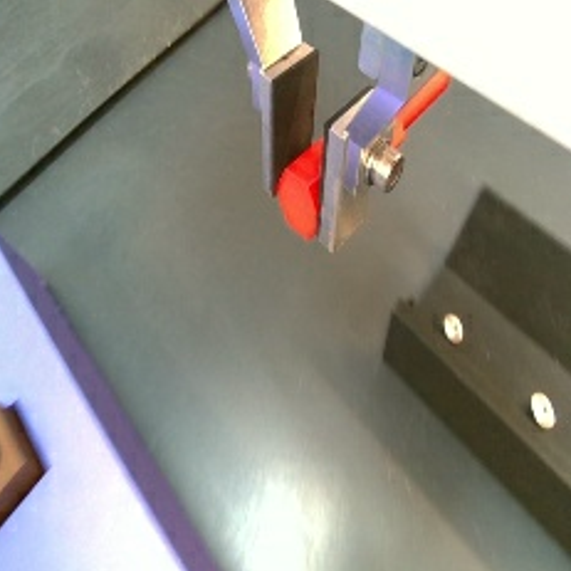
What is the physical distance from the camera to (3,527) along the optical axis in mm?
157

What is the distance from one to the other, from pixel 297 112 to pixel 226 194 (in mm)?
138

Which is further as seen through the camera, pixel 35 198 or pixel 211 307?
pixel 35 198

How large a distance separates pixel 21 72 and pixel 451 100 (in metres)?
0.33

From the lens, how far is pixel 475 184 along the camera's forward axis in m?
0.26

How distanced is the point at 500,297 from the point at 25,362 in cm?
24.6

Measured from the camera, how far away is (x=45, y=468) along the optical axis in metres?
0.16

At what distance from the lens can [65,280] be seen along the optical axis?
26.6cm

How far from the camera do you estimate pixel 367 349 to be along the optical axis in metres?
0.22

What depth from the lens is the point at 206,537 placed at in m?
0.20

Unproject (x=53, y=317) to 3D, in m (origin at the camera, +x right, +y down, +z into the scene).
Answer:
(-0.134, 0.014, 0.222)

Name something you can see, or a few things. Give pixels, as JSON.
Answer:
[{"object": "fixture", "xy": [515, 406]}]

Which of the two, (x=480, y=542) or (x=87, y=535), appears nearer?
(x=87, y=535)

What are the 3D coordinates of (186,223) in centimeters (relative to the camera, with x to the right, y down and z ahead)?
(-6.9, -3.3, 27.2)

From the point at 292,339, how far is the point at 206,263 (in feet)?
0.24

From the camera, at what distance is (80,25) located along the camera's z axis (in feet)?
1.00

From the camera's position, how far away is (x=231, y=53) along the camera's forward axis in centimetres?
33.4

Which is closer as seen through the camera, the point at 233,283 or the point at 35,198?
the point at 233,283
